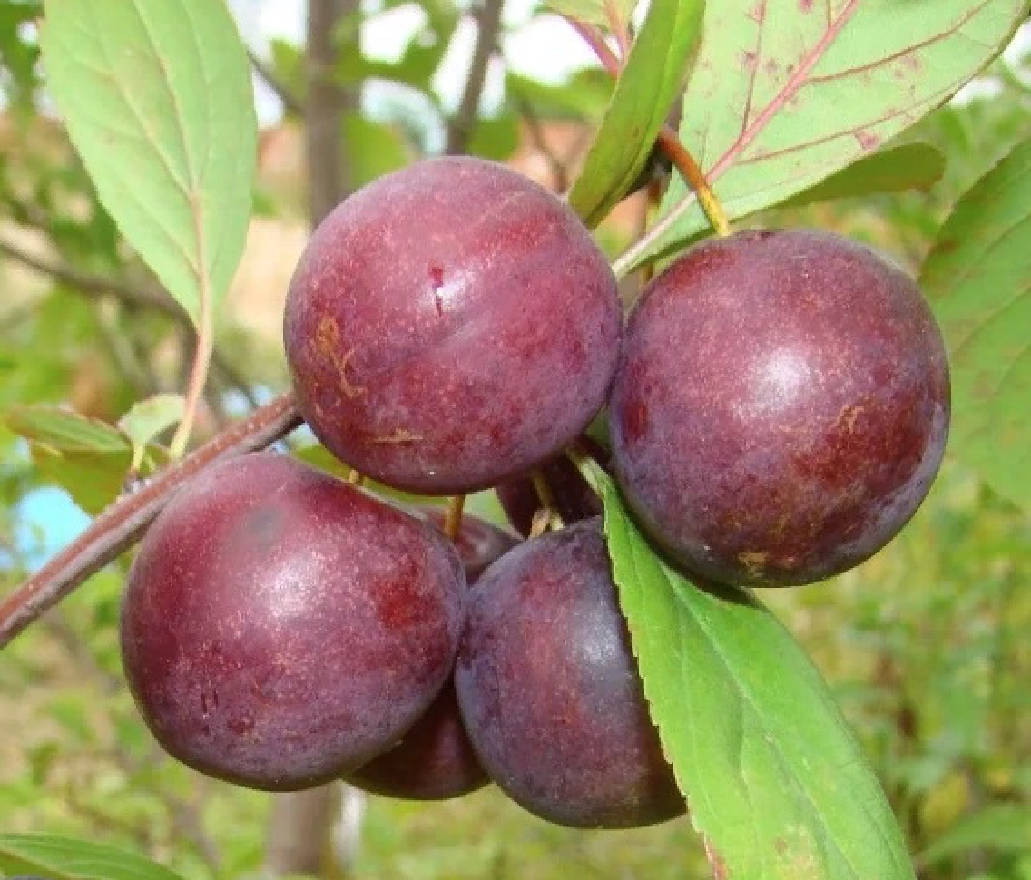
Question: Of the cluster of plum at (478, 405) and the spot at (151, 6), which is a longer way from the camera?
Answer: The spot at (151, 6).

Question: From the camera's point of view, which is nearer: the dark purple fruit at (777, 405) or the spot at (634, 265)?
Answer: The dark purple fruit at (777, 405).

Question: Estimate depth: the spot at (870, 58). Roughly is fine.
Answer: 207 millimeters.

